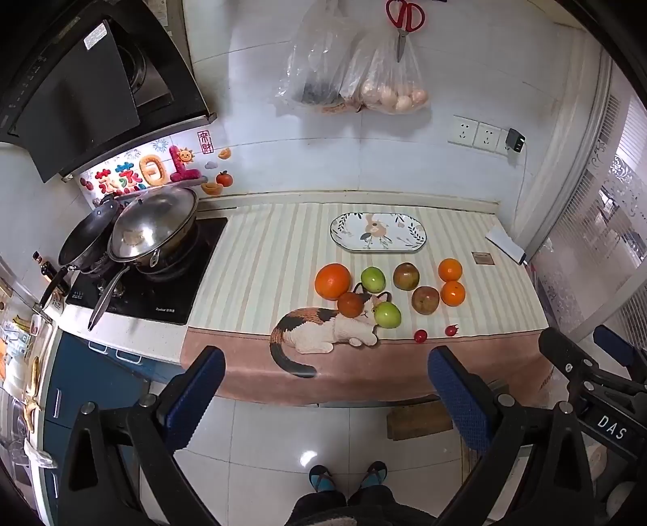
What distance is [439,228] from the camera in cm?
72.9

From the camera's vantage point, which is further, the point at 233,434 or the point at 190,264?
the point at 233,434

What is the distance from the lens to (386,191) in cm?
78.1

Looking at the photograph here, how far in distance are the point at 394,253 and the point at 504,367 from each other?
0.44 m

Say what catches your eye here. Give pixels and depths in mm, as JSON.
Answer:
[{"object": "empty oval patterned plate", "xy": [378, 232], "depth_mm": 709}, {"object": "small card", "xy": [482, 257], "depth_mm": 653}, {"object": "white box", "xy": [505, 243], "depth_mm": 672}]

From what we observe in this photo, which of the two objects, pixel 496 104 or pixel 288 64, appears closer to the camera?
pixel 288 64

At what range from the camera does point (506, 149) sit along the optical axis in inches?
22.58

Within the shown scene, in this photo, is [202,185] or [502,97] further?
[202,185]

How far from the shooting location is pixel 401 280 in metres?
0.57

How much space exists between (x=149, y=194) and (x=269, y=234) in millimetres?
403

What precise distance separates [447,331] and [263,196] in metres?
0.70

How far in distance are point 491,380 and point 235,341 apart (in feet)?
2.14

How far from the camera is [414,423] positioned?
2.858ft

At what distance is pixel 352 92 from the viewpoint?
1.407ft

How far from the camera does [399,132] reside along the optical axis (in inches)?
23.92

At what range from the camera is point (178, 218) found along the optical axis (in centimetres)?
55.6

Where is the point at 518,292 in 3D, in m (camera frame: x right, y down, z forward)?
(0.571, 0.052, 0.569)

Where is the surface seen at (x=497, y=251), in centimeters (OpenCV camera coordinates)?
(56.4, -7.5, 66.7)
